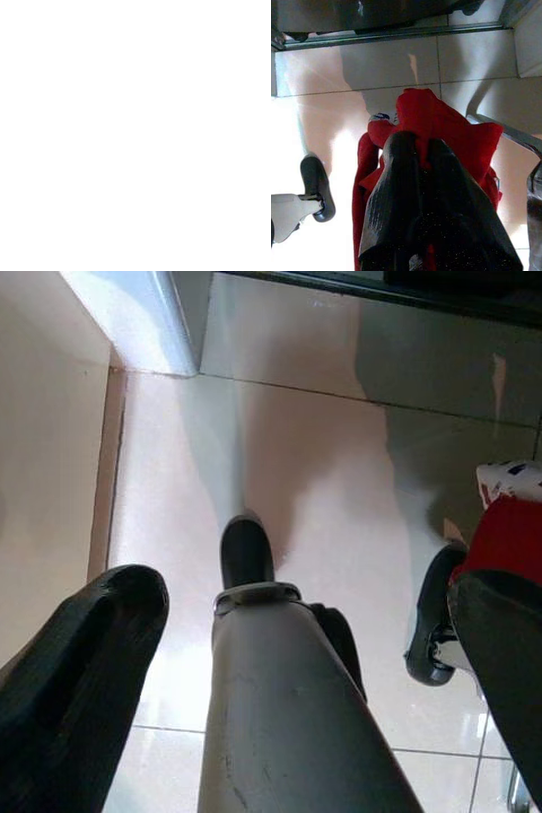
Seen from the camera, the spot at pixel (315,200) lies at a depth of 59.7 centimetres.
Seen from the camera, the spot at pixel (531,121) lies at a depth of 63.1 centimetres.
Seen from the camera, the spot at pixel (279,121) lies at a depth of 65.1 centimetres.
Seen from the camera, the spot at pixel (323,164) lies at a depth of 65.0 centimetres.
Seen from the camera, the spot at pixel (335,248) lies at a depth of 66.3 centimetres.
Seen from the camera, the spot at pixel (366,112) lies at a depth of 63.8 centimetres.
